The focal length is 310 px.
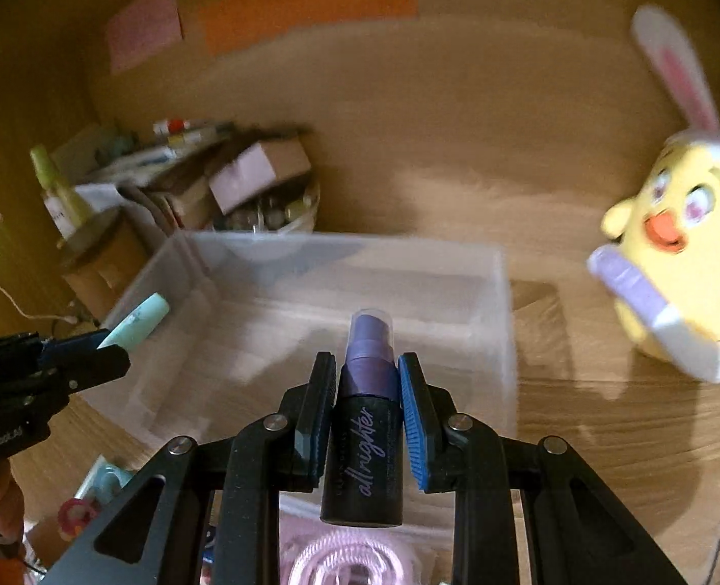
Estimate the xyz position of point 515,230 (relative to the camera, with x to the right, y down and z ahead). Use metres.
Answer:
(0.158, -0.062, 0.289)

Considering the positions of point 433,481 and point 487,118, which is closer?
point 433,481

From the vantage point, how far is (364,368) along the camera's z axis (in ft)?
0.357

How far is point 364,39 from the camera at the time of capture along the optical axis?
19.8cm

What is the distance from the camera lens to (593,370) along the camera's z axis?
18.6 centimetres

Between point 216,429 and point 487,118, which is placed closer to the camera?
point 216,429

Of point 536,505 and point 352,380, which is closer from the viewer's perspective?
point 536,505

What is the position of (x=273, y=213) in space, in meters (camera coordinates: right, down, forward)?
(-0.076, -0.069, 0.264)

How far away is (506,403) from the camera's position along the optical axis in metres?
0.116

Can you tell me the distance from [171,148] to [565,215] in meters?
0.371

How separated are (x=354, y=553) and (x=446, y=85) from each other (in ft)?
1.048

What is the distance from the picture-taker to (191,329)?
257mm

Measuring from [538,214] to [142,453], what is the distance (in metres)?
0.413

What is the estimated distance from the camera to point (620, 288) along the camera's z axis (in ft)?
0.518

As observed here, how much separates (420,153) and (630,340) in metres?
0.254

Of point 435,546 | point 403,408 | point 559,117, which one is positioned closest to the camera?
point 403,408

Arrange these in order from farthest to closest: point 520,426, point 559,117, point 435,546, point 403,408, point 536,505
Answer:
point 559,117
point 520,426
point 435,546
point 403,408
point 536,505

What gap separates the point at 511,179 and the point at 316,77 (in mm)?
201

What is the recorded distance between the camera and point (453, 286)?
208 mm

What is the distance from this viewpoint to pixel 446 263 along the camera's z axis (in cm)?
19.4

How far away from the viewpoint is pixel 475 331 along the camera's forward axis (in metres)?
0.219

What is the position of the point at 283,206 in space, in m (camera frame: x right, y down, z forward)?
(-0.069, -0.077, 0.270)

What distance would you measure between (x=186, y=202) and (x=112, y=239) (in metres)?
0.079
